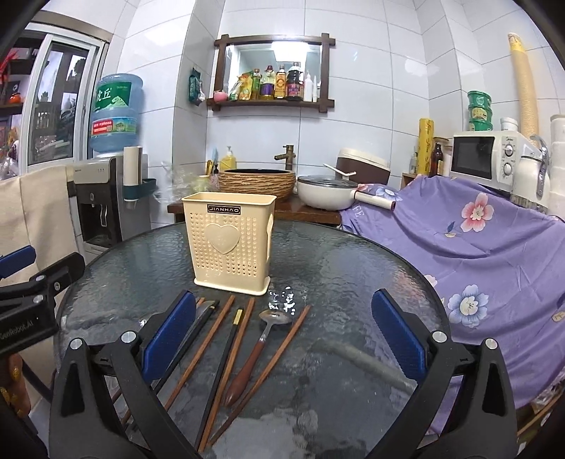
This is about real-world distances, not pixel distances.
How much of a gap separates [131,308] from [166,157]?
0.871 m

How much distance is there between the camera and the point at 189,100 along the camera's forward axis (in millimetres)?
942

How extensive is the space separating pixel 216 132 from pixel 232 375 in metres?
1.367

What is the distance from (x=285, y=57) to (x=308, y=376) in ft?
5.029

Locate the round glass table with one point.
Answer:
(353,275)

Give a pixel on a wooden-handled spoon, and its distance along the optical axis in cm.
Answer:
[259, 349], 22.5 cm

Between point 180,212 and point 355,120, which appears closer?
point 180,212

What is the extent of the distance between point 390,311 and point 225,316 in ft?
0.869

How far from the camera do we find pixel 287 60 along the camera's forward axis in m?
1.086

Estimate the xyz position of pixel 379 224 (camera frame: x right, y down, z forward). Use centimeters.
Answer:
(39.4, -1.4, 82.5)

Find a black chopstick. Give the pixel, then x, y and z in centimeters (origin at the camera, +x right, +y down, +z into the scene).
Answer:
(221, 370), at (-6.9, 16.1, 20.0)

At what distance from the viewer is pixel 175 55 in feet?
2.443

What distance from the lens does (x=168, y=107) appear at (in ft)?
2.766

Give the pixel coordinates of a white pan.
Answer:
(323, 194)

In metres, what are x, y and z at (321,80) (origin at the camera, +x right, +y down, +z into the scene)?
(0.240, -0.894, 1.084)

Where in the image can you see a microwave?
(484, 155)

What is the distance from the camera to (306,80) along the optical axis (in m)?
1.049

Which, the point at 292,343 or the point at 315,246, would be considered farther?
the point at 315,246

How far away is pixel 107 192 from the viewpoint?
70.0cm

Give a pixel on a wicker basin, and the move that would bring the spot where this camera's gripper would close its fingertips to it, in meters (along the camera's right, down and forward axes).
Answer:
[255,184], offset (-0.114, -0.223, 0.783)

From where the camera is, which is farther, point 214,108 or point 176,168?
point 214,108

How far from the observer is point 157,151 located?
3.002 ft

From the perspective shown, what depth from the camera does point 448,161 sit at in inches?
33.83
